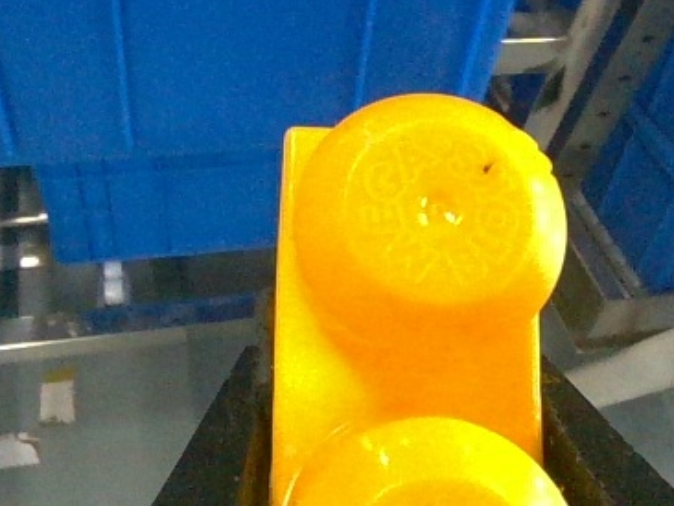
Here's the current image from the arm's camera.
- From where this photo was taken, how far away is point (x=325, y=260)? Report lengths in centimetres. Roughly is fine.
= 7
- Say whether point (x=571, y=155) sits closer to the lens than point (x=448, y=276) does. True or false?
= False.
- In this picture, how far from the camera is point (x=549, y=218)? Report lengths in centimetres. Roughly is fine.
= 7
